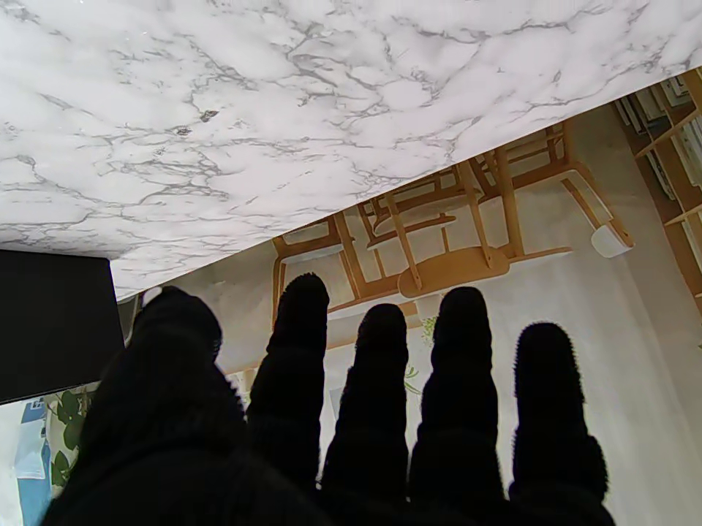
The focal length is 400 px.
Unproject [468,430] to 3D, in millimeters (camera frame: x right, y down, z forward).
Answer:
(31, 44, 103)

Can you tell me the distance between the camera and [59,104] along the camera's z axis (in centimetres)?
22.4

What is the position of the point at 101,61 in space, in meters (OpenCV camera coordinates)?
(-0.123, -0.100, 0.203)

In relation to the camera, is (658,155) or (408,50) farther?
(658,155)

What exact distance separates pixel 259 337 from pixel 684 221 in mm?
698

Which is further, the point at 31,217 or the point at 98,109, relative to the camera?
the point at 31,217

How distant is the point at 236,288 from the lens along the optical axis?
76.4cm

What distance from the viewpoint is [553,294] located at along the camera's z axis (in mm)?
596

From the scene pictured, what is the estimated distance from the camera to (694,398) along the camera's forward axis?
1.693 feet

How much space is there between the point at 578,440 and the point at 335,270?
24.16 inches

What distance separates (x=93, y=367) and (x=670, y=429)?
0.736 metres

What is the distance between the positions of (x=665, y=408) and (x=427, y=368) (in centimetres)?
32.6

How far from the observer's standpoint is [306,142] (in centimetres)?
33.6

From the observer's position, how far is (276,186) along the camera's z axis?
0.410 metres

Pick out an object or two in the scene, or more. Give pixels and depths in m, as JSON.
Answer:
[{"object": "box", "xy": [11, 329], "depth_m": 0.392}]

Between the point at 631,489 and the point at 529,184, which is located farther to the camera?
the point at 529,184

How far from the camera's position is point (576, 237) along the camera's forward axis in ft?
1.988

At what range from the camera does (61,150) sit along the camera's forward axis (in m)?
0.266
